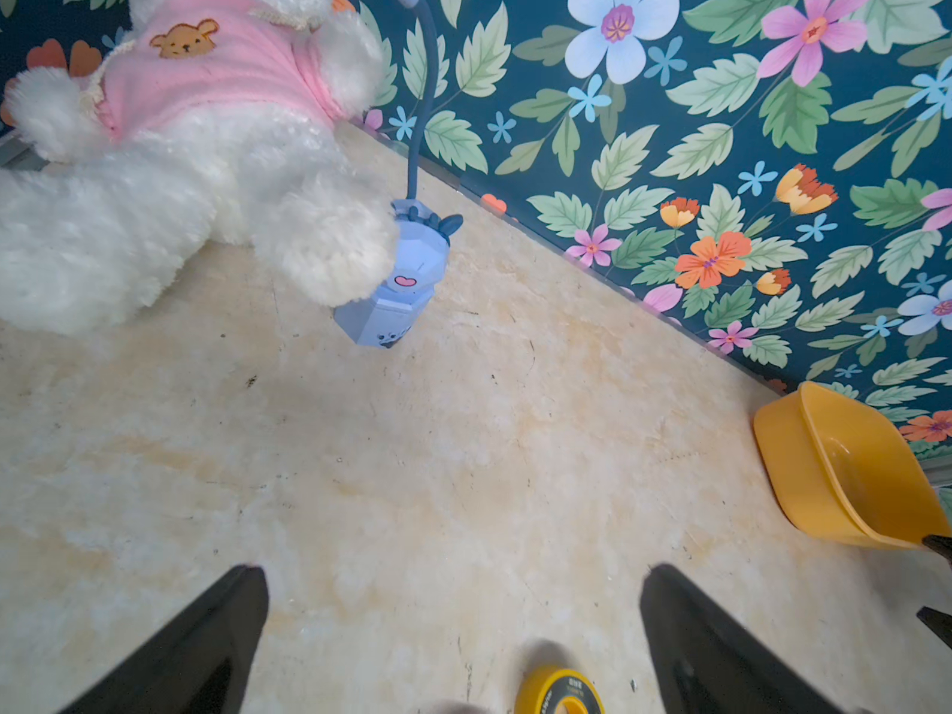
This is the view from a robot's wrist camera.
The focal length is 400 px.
Operator: Quick one: depth of the black-and-yellow spool? Report lengths in m.
Robot: 0.238
Operator: In the picture from the camera on the wrist, what's the up/down difference between the black-and-yellow spool and the gripper's direction line? Report lengths in m. Count down as positive.
Robot: 0.186
Operator: Sideways, where's the black-and-yellow spool compared to the fingertips? Report lengths in m. Use signs: + is right.
Robot: 0.057
